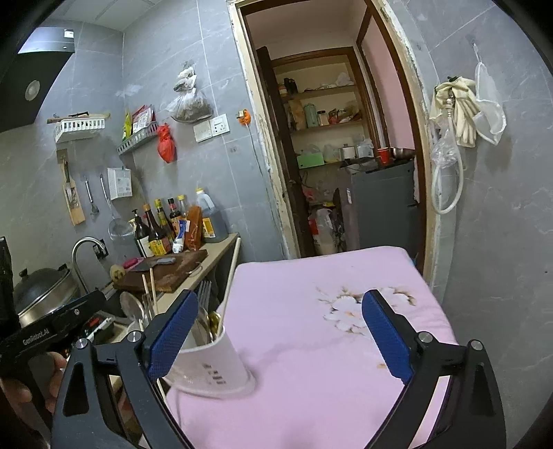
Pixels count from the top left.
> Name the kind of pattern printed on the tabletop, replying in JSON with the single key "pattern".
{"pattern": "floral"}
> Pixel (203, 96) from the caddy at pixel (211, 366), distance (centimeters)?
99.1 centimeters
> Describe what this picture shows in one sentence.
A kitchen with grey tiled walls is seen from behind a black gripper, with a pink table holding a white utensil holder, a counter with bottles on the left, and an open doorway leading to a storage area with shelves.
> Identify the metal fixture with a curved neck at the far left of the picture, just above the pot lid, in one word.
Faucet
